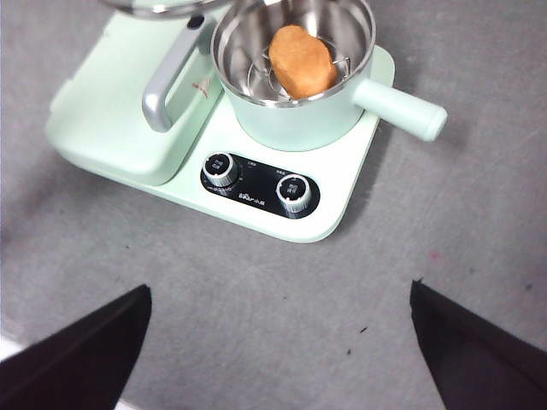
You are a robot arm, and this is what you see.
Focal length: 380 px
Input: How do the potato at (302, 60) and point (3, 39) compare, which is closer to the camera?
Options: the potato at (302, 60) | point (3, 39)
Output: the potato at (302, 60)
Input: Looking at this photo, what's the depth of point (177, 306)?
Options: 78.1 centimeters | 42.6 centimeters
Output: 42.6 centimeters
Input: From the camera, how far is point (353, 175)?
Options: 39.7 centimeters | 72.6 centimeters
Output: 39.7 centimeters
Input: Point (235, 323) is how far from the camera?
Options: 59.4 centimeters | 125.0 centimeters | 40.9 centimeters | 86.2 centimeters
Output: 40.9 centimeters
